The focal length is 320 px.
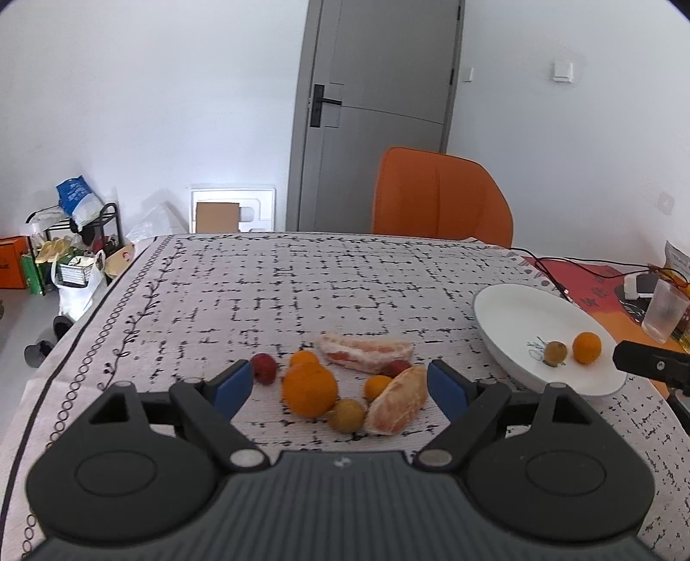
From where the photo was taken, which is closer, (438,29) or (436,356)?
(436,356)

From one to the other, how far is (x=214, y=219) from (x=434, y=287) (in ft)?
4.802

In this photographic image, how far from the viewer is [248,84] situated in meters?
1.331

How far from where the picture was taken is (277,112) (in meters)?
1.438

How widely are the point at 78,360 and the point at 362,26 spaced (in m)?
1.803

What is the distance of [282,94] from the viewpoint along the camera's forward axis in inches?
54.98

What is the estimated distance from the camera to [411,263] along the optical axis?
47.1 centimetres

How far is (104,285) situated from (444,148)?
1990mm

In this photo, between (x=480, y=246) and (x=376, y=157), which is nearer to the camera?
(x=480, y=246)

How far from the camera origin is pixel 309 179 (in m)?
1.634

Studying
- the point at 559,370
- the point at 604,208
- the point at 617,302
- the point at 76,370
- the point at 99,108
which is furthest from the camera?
the point at 99,108

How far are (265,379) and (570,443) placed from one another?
22.0 centimetres

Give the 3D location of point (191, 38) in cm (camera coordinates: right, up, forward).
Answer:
(-76.8, 126.9, 112.3)

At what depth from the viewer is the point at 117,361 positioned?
0.228m

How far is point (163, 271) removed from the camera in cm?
37.6

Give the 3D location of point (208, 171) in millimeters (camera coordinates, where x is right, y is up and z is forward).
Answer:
(-709, 616, 1514)

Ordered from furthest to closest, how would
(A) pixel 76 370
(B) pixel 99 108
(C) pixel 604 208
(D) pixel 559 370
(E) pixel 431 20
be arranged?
(E) pixel 431 20 → (B) pixel 99 108 → (C) pixel 604 208 → (D) pixel 559 370 → (A) pixel 76 370

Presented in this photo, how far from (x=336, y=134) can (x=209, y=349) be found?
60.82 inches

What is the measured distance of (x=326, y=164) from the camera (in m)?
1.613

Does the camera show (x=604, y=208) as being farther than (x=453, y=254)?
Yes

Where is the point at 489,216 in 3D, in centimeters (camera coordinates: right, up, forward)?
(43.6, 21.2, 86.2)

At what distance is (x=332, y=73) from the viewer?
1.372 metres

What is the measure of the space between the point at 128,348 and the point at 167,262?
0.185 m
